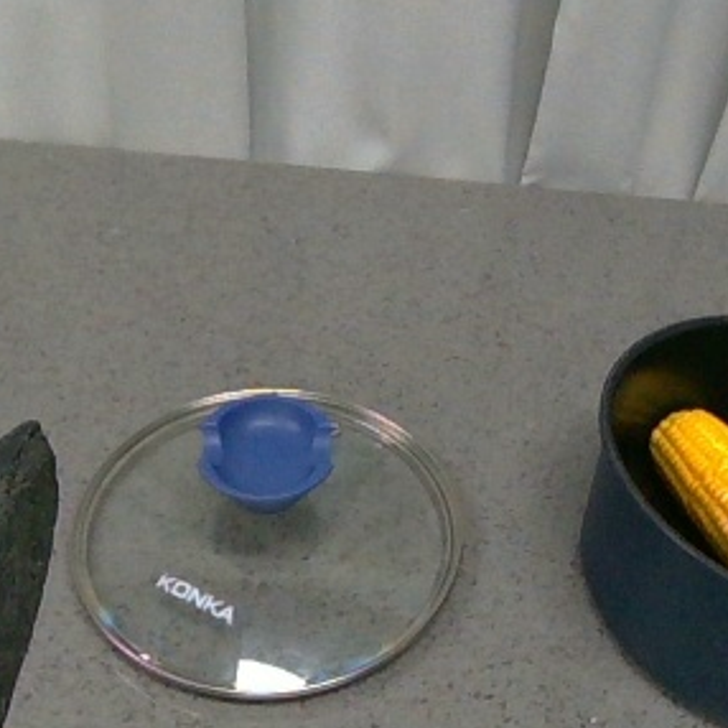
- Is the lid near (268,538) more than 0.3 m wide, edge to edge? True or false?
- false
